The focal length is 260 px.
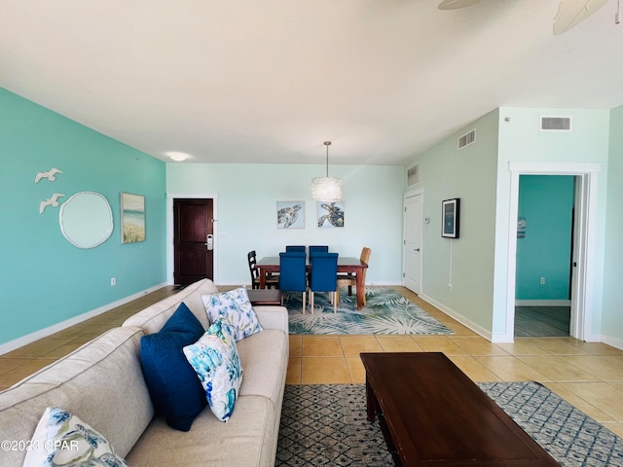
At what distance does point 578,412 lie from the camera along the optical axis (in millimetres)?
1797

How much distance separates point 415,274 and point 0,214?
18.5 feet

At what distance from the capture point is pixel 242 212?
548cm

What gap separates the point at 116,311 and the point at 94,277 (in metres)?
0.58

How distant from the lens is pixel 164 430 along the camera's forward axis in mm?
1060

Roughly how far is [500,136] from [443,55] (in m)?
1.40

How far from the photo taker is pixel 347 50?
1911 mm

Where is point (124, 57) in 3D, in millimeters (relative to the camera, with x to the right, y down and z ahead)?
(-1457, -1366, 2020)

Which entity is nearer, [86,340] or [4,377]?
[4,377]

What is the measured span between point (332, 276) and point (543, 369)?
2367 millimetres

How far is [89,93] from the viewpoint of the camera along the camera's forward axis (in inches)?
102

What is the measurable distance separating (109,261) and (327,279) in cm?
325

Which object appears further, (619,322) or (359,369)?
(619,322)

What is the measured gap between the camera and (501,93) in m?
2.53

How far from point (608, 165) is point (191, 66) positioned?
4349 millimetres

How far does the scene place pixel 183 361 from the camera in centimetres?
110

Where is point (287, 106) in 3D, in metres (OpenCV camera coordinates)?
(-0.26, -1.37, 2.81)

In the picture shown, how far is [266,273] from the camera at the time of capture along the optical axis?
405 cm

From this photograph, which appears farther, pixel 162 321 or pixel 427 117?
pixel 427 117

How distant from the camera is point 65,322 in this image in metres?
3.17

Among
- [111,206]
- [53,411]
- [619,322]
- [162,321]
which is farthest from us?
[111,206]

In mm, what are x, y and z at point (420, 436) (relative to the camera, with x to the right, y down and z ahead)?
(447, 835, 1068)

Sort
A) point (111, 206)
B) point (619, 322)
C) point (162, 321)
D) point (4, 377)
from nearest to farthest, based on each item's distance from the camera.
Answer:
point (162, 321) → point (4, 377) → point (619, 322) → point (111, 206)
